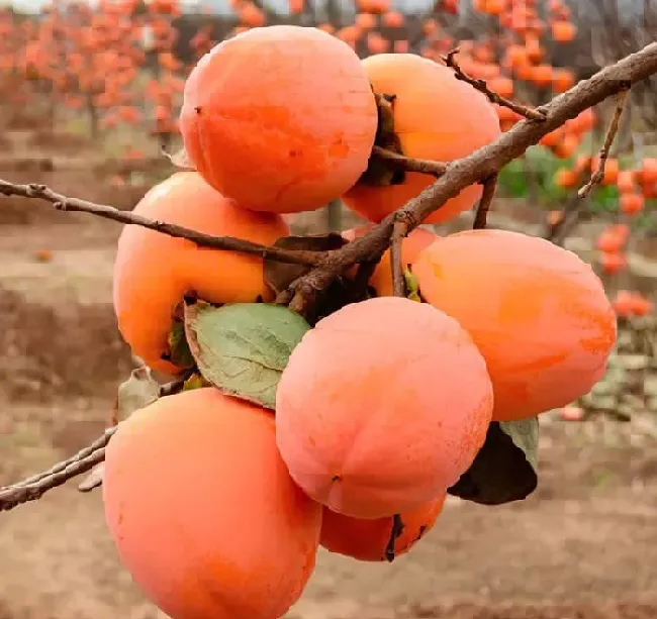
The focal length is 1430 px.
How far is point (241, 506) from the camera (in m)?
0.445
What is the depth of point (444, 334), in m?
0.427
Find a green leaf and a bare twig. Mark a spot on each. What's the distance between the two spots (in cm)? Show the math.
Green leaf: at (244, 346), depth ≈ 47.3 cm
Bare twig: at (606, 143), depth ≈ 50.4 cm
Difference across the image ≈ 14.5 cm
Depth difference = 50.4 − 47.3 = 3.1 cm
Total distance = √(difference across the image² + depth difference²) = √(14.5² + 3.1²) = 14.8 cm
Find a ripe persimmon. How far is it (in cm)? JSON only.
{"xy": [381, 408], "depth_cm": 41.9}
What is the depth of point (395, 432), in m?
0.420
